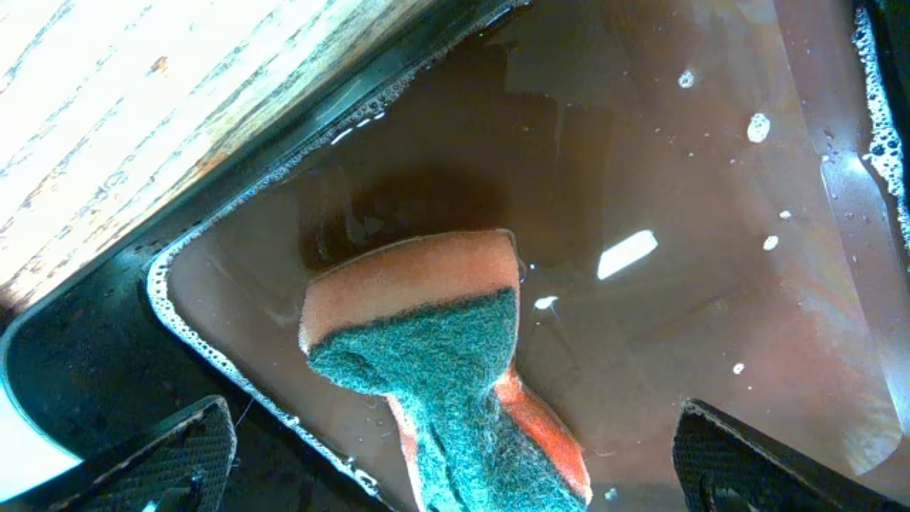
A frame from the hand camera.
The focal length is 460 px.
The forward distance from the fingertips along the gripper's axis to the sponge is 1.2 centimetres.
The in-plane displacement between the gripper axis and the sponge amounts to 0.9 centimetres left and 1.6 centimetres up.
